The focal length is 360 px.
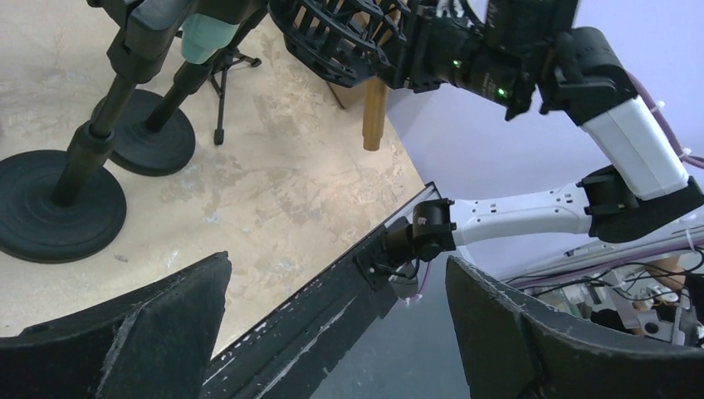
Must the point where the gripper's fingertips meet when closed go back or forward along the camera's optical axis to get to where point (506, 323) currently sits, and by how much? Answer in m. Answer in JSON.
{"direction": "back", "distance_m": 0.058}

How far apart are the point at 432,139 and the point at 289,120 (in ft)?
1.319

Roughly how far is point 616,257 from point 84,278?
2.854ft

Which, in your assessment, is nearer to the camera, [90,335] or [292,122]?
[90,335]

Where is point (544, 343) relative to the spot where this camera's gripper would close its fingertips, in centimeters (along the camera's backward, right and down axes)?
(7.6, 4.6, 0.5)

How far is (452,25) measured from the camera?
1.228ft

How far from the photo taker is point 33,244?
0.302 meters

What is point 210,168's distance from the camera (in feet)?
1.544

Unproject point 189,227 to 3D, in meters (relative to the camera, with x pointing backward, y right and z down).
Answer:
(-0.422, -0.199, 0.029)

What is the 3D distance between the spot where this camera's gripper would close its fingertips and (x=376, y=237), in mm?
526

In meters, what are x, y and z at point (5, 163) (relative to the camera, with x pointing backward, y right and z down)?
(-0.311, -0.310, -0.035)

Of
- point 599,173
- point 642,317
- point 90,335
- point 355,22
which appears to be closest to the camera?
point 90,335

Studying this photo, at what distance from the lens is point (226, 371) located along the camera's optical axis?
389 millimetres

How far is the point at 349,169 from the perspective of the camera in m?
0.692

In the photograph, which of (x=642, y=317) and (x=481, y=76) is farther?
(x=642, y=317)

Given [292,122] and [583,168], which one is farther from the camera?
[583,168]

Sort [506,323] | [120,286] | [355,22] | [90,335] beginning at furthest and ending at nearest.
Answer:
[120,286] → [355,22] → [506,323] → [90,335]

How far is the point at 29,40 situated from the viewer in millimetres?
369

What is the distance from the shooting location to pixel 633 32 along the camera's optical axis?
64.0 centimetres

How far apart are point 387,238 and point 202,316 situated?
548 millimetres

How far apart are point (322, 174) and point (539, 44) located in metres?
0.397

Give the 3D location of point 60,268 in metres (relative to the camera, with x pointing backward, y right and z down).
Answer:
(-0.320, -0.270, 0.060)

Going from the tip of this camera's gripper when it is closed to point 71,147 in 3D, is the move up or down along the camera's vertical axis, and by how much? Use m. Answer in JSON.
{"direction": "up", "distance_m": 0.064}

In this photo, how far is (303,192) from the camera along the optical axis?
0.580 meters

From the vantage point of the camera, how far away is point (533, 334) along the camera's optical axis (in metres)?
0.077

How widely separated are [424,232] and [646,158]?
11.52 inches

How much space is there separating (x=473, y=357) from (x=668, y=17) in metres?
0.798
